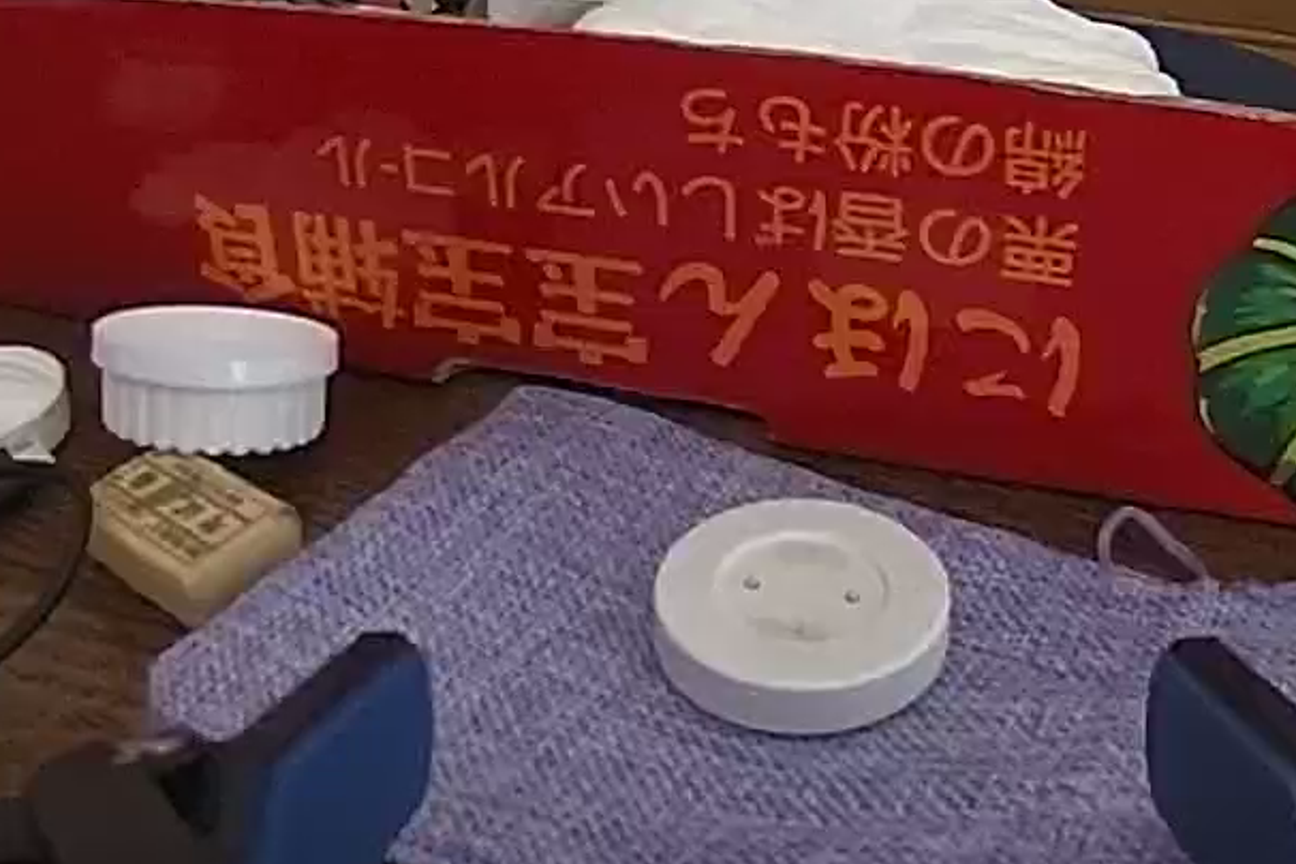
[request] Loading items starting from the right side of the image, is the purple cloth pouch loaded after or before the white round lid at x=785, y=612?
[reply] Before.
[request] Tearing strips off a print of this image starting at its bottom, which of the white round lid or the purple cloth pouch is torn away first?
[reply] The purple cloth pouch.
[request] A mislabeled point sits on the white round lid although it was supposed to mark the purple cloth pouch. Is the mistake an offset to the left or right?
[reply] Left.
